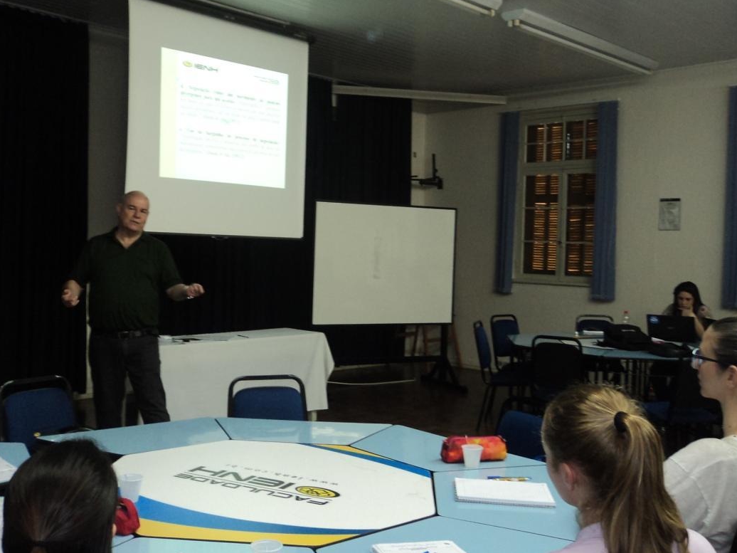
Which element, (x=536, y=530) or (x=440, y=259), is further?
(x=440, y=259)

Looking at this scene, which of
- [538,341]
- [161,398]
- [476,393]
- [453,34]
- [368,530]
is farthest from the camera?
[476,393]

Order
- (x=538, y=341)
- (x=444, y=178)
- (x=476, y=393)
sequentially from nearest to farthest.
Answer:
(x=538, y=341), (x=476, y=393), (x=444, y=178)

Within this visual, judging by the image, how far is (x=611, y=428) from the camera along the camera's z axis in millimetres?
1323

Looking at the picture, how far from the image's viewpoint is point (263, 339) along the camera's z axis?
5.50 metres

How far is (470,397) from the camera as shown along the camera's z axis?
23.8 feet

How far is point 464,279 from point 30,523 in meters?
8.16

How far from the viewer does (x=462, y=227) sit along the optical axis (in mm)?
9073

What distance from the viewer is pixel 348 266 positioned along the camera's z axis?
282 inches

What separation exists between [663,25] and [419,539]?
5368 millimetres

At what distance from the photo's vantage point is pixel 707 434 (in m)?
5.51

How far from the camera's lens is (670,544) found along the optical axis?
1.23m

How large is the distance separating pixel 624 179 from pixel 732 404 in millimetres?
6105

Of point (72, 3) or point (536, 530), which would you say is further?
point (72, 3)

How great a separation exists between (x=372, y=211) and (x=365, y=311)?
3.25 feet

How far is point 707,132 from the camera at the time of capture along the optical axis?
720 centimetres

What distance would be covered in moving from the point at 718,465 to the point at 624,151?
6.41 m

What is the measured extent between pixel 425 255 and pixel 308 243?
1.26m

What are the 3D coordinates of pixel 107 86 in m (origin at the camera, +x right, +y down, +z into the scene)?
(-2.28, -1.66, 6.35)

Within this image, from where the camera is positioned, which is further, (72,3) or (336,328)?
(336,328)

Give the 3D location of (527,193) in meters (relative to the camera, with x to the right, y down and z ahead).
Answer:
(1.83, -0.96, 8.64)

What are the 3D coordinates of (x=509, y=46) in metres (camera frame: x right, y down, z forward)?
(1.27, -2.07, 6.69)

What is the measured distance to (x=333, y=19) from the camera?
5.97 m
